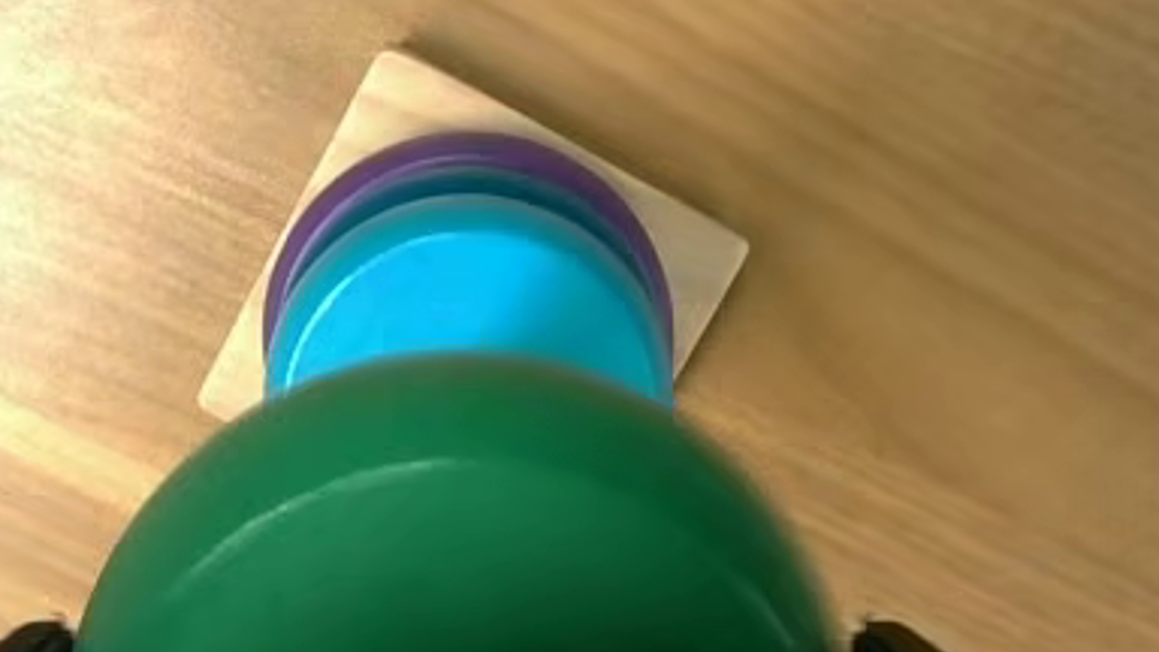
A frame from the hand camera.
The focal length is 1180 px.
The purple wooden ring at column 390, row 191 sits 20.0 centimetres from the camera.
